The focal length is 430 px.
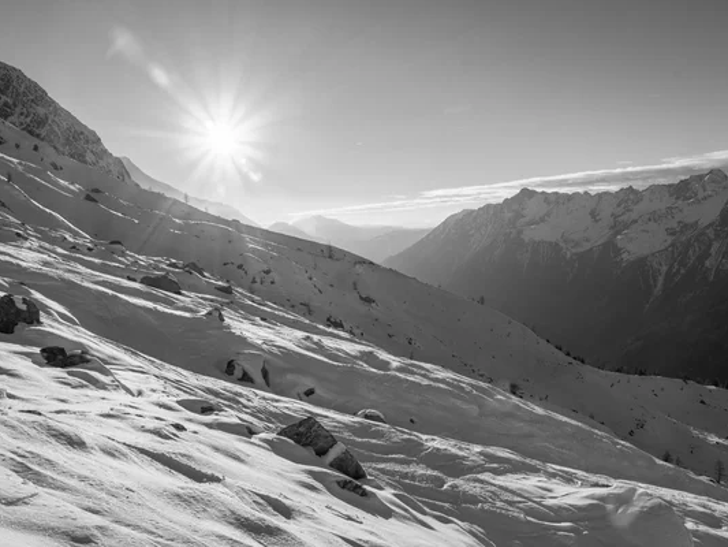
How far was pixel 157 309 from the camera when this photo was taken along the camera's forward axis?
63.4 ft

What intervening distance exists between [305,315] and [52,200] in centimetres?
2310

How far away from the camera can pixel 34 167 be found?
40611 mm

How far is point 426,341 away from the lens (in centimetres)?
4781

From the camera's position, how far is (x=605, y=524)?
10882 millimetres

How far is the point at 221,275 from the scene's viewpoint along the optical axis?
40.3 metres

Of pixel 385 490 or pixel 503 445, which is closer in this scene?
pixel 385 490

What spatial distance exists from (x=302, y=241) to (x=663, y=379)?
188 feet

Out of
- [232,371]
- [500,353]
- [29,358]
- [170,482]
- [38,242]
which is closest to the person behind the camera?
[170,482]

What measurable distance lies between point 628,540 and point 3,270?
886 inches

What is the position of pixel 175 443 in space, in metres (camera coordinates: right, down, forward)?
(-3.18, 2.89, 7.44)

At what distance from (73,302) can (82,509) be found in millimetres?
15139

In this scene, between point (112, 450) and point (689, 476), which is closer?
point (112, 450)

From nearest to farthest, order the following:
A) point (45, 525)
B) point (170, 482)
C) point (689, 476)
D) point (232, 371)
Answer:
point (45, 525)
point (170, 482)
point (232, 371)
point (689, 476)

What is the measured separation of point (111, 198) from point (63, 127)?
3687 cm

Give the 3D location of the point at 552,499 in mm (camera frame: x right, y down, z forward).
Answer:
(5460, 6541, 12243)

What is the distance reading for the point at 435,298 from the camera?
63554 mm

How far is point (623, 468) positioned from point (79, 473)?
21.9 meters

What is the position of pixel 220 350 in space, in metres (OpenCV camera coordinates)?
(-5.82, 3.16, 17.83)

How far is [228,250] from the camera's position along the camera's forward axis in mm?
45361

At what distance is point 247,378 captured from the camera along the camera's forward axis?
16692 millimetres

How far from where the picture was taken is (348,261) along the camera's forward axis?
64111mm

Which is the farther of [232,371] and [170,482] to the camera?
[232,371]
